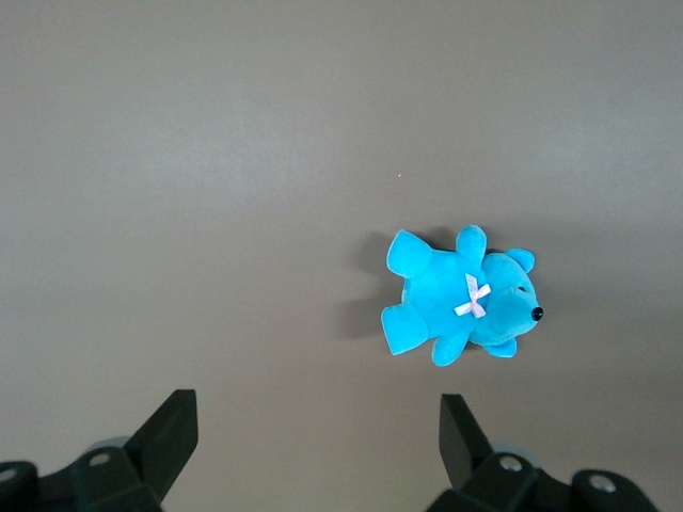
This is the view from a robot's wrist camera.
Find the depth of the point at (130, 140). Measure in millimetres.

534 mm

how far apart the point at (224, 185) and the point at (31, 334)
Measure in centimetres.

36.2 cm

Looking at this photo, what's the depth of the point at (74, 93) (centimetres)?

52.8 cm

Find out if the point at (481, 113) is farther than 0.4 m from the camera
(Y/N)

Y

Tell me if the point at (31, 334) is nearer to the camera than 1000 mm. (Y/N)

Y

